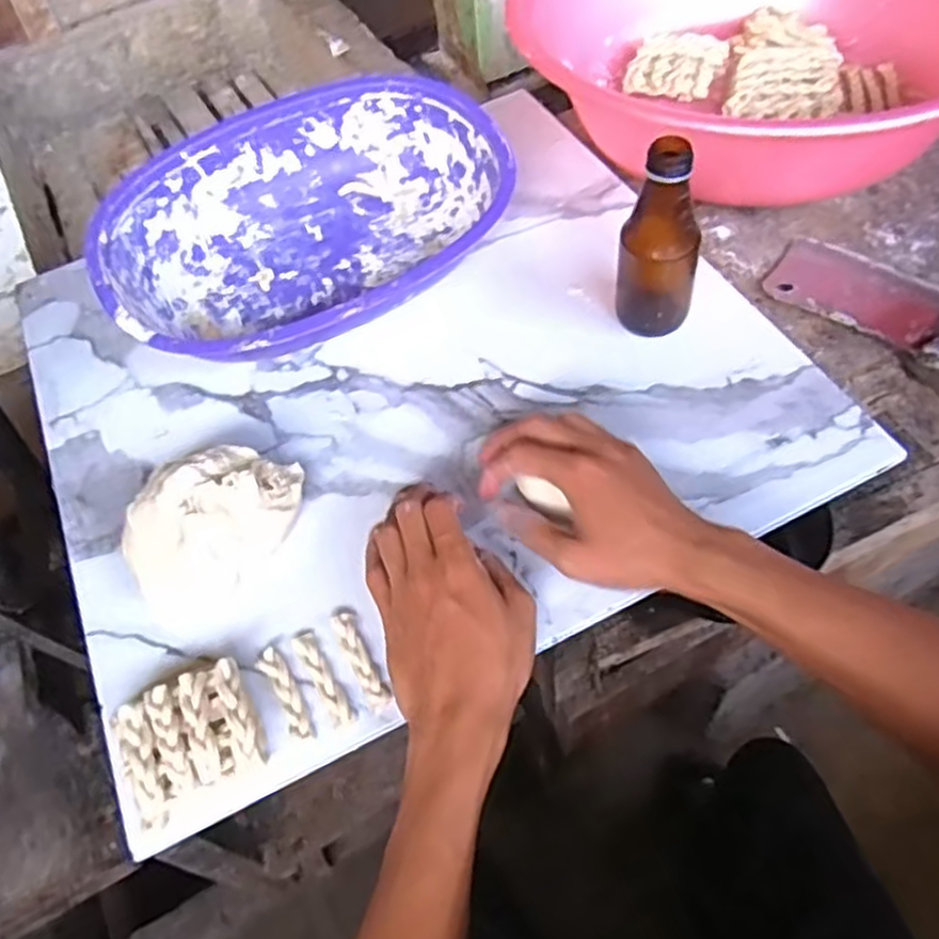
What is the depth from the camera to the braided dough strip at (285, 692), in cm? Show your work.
Opposite edges: (265, 648), (310, 737)
Real span across the line of sight: about 5.5 cm
Span in the image = sqrt((310 - 265)^2 + (737 - 648)^2) = 100 px
Focal length: about 770 px
Depth = focal length * real span / span in the image = 770 * 5.5 / 100 = 42.4 cm
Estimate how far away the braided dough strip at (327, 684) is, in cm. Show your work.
Opposite edges: (299, 633), (347, 725)
Real span across the line of sight: about 5.8 cm
Span in the image = sqrt((347 - 299)^2 + (725 - 633)^2) = 104 px
Depth = focal length * real span / span in the image = 770 * 5.8 / 104 = 42.9 cm
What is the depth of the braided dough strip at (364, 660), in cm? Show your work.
Opposite edges: (338, 610), (383, 708)
Real span across the line of sight: about 6.1 cm
Span in the image = sqrt((383 - 338)^2 + (708 - 610)^2) = 108 px
Depth = focal length * real span / span in the image = 770 * 6.1 / 108 = 43.5 cm
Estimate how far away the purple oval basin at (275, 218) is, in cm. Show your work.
Opposite edges: (99, 301), (502, 133)
Real span across the line of sight: about 33.0 cm
Span in the image = sqrt((502 - 99)^2 + (301 - 133)^2) = 437 px
Depth = focal length * real span / span in the image = 770 * 33.0 / 437 = 58.1 cm
